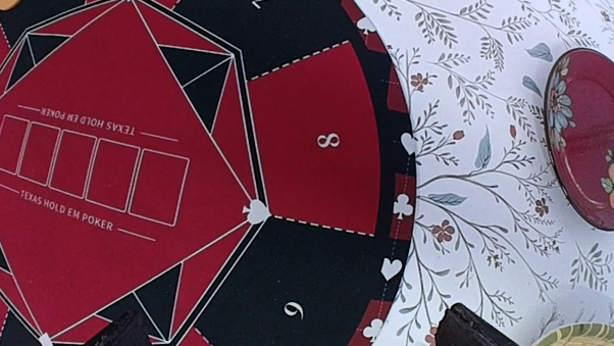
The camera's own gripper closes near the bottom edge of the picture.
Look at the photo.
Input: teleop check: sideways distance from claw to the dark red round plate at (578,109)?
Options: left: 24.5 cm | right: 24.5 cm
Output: right: 24.5 cm
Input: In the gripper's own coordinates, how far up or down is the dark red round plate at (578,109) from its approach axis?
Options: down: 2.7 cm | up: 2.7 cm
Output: up: 2.7 cm
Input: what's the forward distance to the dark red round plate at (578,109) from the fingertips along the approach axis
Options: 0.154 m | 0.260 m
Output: 0.154 m
